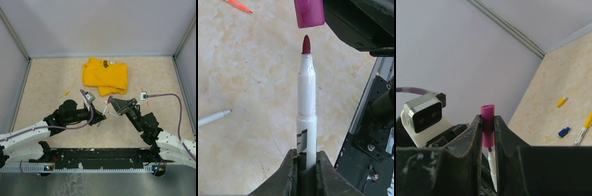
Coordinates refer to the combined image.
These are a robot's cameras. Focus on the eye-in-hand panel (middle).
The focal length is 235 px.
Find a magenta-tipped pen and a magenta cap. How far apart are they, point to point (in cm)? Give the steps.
Magenta-tipped pen: at (304, 108), depth ≈ 10.4 cm
Magenta cap: at (308, 6), depth ≈ 8.4 cm
Offset in the image plane ≈ 3.5 cm
Depth offset = 10.4 − 8.4 = 2.0 cm
Distance = √(offset in the image plane² + depth offset²) = √(3.5² + 2.0²) = 4.0 cm
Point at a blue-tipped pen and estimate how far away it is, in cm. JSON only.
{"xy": [199, 122], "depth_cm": 30.9}
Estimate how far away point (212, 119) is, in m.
0.319
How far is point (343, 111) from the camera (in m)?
0.448
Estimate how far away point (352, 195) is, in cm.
8.0
